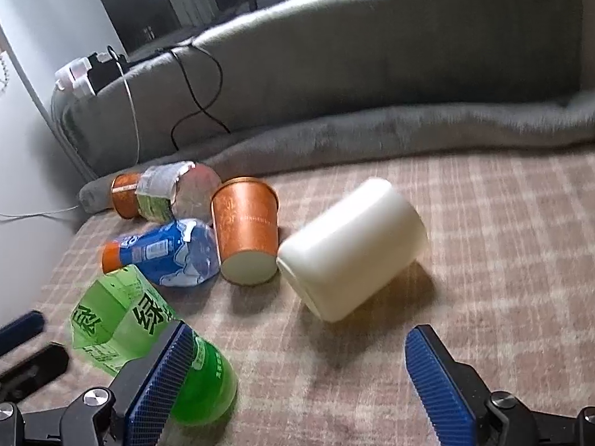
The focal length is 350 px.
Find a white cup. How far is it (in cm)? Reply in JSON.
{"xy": [351, 256], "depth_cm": 22.6}
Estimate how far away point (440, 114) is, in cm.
34.2
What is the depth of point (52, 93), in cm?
54.6
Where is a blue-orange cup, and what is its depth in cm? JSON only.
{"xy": [164, 256], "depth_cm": 30.9}
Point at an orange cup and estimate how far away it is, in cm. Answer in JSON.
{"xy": [246, 233], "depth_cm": 29.6}
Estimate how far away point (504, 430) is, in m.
0.061
